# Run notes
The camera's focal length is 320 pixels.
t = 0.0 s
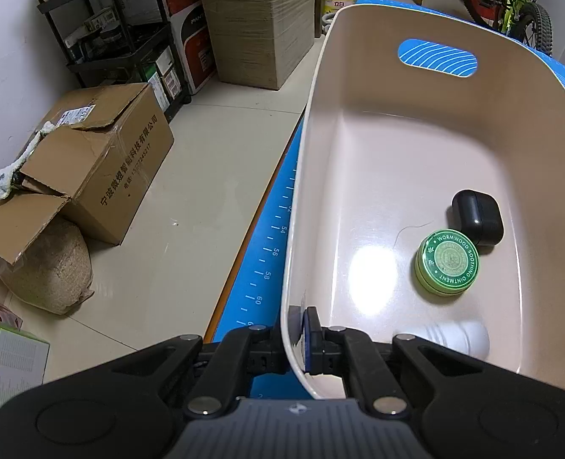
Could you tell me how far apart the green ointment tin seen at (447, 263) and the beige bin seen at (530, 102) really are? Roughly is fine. ~7 inches.
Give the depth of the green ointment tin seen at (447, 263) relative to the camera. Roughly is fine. ~8 inches.
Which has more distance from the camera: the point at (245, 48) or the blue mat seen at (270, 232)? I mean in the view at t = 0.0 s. The point at (245, 48).
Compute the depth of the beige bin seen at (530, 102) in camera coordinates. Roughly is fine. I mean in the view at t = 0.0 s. ~8 inches.
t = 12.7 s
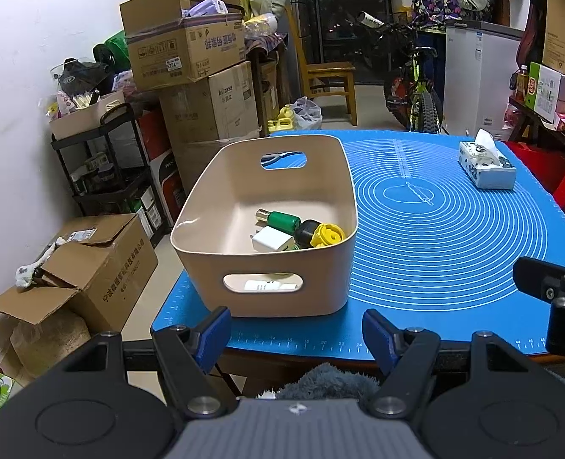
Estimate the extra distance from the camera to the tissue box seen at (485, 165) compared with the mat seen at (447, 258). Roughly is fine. ~4 inches.
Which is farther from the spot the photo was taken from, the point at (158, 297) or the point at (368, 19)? The point at (368, 19).
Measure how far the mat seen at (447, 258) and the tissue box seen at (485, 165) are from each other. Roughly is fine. ~10 inches.
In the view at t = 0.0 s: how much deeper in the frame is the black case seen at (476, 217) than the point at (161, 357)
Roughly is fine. ~5 inches.
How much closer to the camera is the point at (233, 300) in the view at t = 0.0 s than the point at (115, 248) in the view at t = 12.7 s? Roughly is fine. 27 inches.
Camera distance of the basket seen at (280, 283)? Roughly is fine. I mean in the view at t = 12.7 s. ~14 inches.
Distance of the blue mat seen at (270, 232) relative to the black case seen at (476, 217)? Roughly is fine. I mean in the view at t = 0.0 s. ~6 inches.
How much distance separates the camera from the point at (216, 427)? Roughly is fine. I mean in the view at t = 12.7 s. ~2 inches.
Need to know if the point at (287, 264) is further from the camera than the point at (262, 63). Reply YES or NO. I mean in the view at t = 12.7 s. NO.
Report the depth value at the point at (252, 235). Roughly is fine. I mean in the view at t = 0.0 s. ~10 inches.
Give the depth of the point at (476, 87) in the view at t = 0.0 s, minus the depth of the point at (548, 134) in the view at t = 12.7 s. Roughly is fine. -30 inches.
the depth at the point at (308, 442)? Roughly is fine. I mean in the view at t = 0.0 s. ~2 inches.
